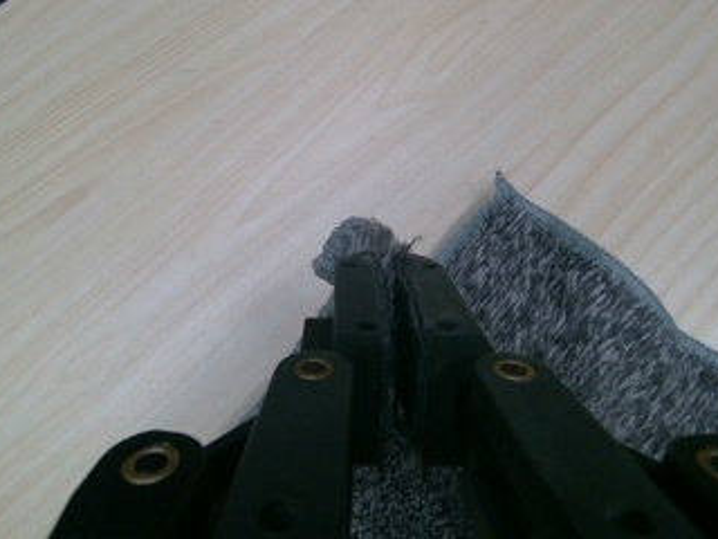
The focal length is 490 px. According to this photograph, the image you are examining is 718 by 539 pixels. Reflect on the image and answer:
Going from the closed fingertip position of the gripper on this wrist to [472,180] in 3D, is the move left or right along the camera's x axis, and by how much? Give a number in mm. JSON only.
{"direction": "right", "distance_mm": 37}

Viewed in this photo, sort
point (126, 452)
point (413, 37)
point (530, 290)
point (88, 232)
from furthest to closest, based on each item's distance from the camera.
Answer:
point (413, 37)
point (88, 232)
point (530, 290)
point (126, 452)

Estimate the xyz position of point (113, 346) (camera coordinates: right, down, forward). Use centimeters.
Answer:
(-8.9, 2.8, 17.2)

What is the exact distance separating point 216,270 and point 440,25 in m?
0.143

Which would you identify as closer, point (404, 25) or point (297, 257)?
point (297, 257)

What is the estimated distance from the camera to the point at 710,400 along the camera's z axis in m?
0.145

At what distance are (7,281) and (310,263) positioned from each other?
118 mm

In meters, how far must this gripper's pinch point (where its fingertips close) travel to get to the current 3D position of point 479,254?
0.067

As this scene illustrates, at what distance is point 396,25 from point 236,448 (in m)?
0.200

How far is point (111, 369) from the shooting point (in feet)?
0.556

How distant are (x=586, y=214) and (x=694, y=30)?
0.101 metres

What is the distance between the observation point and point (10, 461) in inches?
6.34

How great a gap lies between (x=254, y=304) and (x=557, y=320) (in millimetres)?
104

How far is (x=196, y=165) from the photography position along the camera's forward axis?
194 millimetres

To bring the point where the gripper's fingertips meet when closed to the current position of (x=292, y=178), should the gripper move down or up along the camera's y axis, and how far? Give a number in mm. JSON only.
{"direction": "up", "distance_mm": 42}

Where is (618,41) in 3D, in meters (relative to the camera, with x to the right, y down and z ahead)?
(0.108, -0.095, 0.206)

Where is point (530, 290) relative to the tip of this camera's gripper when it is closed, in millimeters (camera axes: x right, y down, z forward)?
(51, 1, 53)

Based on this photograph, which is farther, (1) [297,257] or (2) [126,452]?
(1) [297,257]

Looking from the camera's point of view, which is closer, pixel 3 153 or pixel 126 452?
pixel 126 452

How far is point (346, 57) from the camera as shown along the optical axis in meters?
0.209

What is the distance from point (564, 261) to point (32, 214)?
0.203 m

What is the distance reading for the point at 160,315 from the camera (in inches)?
6.89

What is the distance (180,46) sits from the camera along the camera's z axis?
215mm

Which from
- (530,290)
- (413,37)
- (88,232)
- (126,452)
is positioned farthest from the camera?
(413,37)

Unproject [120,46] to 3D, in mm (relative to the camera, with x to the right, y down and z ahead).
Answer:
(-109, -102, 216)

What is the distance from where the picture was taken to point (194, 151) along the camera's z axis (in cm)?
19.6

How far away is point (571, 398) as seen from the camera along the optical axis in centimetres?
6.8
